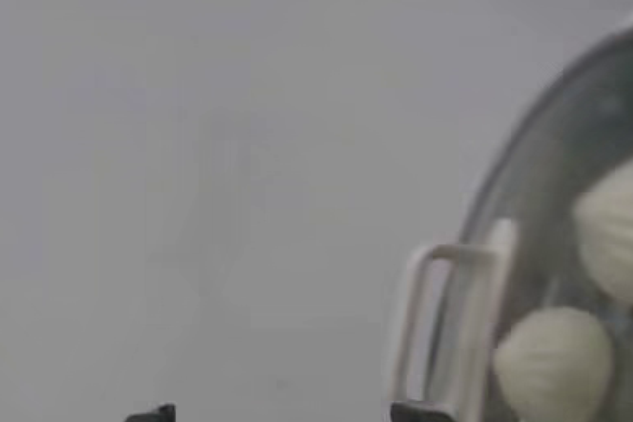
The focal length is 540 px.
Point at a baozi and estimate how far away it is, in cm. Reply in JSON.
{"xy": [552, 357], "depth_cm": 30.5}
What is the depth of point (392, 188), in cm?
59.0
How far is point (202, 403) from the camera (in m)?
0.583
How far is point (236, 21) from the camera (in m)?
0.599
